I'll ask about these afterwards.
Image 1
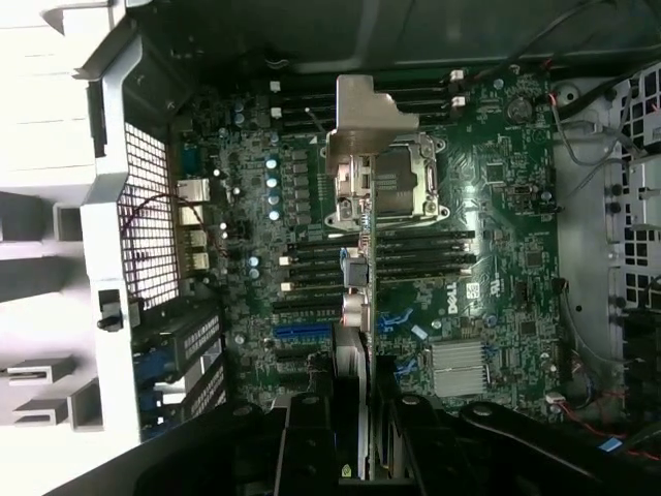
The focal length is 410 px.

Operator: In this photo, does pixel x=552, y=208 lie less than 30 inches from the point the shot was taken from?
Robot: yes
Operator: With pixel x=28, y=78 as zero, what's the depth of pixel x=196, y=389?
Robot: -3.4 inches
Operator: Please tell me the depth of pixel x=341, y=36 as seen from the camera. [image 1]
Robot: 10.8 inches
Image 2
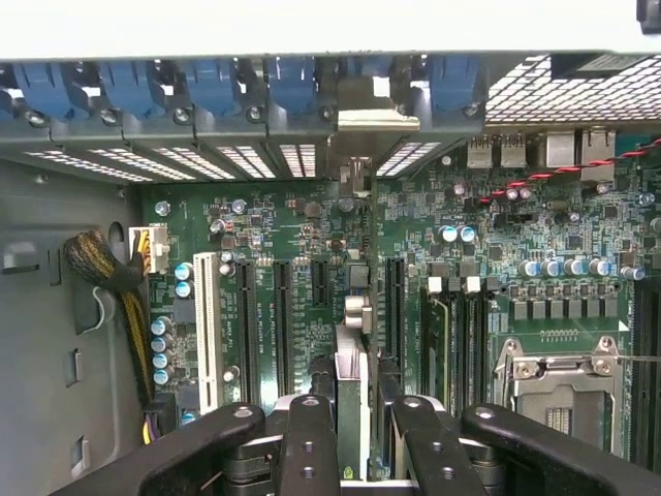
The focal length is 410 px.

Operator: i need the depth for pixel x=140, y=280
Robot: 7.0 inches
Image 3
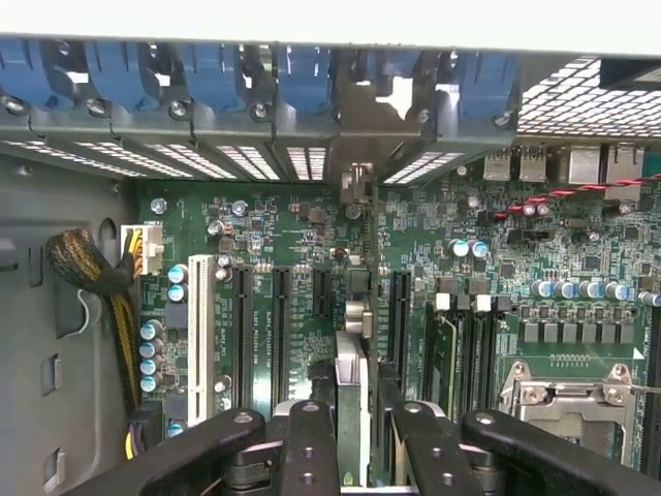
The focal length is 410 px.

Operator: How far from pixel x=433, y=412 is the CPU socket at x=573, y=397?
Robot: 6.2 inches
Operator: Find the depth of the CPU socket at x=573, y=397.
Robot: 8.5 inches
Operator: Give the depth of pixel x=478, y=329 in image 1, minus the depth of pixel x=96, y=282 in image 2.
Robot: 7.2 inches
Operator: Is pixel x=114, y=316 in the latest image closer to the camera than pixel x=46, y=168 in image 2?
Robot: no
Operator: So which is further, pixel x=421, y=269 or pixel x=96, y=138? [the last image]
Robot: pixel x=421, y=269
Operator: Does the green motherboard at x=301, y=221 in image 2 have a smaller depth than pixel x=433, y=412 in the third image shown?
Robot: no
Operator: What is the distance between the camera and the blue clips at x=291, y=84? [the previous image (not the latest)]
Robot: 4.0 inches
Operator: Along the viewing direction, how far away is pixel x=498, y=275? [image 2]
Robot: 9.0 inches
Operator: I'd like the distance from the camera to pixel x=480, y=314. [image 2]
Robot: 8.9 inches
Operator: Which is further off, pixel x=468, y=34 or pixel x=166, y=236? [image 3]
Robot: pixel x=166, y=236
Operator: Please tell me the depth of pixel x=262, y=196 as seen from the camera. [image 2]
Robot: 8.8 inches
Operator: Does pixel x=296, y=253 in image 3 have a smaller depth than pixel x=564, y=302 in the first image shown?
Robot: yes
